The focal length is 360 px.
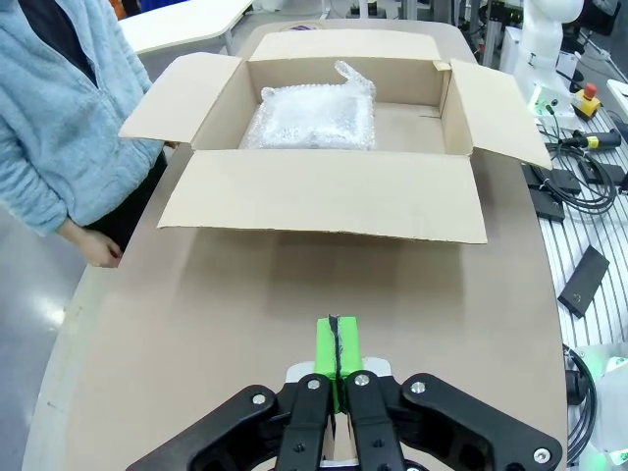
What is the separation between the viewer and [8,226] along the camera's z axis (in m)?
1.867

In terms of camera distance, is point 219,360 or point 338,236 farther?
point 338,236

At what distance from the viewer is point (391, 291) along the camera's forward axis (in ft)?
1.335

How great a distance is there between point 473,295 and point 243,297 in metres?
0.276

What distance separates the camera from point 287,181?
1.226 ft

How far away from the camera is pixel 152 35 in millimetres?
1087

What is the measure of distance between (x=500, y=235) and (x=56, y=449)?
172.0cm

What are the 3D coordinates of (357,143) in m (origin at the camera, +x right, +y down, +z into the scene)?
(0.061, -0.131, 0.469)

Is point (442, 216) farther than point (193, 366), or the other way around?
point (193, 366)

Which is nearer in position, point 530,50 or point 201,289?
point 201,289

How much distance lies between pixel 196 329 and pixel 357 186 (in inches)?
9.79

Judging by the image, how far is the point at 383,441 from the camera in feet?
0.255

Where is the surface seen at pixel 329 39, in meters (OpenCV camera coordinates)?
(0.030, -0.371, 0.587)

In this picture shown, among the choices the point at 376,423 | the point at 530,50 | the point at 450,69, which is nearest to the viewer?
the point at 376,423

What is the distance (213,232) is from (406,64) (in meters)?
0.414

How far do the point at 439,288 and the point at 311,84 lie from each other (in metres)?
0.389

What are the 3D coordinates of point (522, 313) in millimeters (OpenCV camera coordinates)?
(251, 88, 369)

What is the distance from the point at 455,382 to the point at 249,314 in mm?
245

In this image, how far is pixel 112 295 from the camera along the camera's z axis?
439mm

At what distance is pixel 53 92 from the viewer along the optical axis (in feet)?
1.451

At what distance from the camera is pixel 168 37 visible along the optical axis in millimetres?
1041

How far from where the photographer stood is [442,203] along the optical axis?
33.6cm

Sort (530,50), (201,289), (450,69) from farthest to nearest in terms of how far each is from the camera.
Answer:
(530,50) → (450,69) → (201,289)
